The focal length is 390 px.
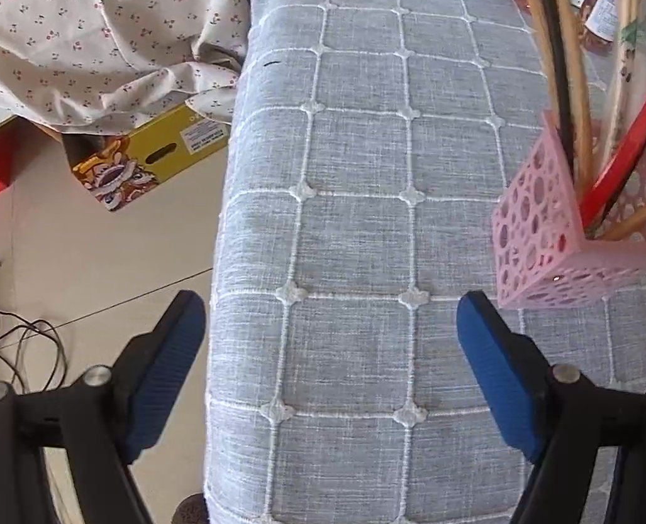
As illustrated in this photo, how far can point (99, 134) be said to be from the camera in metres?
0.49

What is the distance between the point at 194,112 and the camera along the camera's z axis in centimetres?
52.7

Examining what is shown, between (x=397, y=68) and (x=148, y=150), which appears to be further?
(x=148, y=150)

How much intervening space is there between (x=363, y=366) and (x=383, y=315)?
0.03 m

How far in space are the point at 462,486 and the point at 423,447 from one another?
0.04 m

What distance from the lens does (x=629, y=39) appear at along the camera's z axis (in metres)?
0.11

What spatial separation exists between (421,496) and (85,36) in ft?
1.87

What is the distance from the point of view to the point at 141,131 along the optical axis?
1.636ft

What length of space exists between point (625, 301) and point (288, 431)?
243 millimetres

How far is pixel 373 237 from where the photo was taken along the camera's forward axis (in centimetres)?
24.1

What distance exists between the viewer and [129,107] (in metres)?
0.48

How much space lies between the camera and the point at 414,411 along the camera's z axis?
20.3 cm

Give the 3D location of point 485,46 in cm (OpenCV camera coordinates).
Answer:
(15.6, -19.9, 30.1)

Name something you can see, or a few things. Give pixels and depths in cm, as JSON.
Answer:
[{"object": "cluttered floor", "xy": [31, 240], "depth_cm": 58.5}, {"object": "pink perforated holder", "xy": [566, 234], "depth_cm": 14.3}, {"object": "grey checked tablecloth", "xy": [378, 152], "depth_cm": 26.1}]

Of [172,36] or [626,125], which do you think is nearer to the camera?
[626,125]

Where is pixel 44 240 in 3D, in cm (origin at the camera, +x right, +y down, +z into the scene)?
(-51.8, -1.7, 58.5)

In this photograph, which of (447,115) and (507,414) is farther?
(447,115)

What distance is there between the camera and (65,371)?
51.1cm
